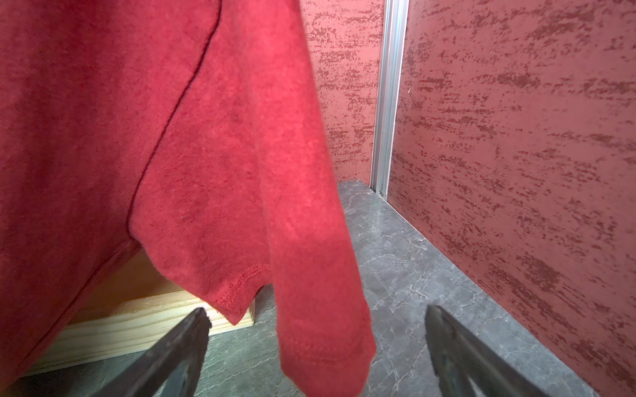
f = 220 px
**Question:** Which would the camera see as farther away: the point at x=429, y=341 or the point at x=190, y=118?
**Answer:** That would be the point at x=190, y=118.

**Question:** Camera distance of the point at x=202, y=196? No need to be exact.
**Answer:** Roughly 142 mm from the viewpoint.

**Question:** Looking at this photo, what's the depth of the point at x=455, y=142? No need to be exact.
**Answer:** The camera is 345 mm from the point at x=455, y=142.

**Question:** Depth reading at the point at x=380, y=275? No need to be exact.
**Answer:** I'd say 301 mm.

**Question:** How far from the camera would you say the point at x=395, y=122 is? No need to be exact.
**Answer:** It's 485 mm away.

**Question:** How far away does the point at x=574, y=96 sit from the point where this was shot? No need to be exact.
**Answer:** Around 209 mm.

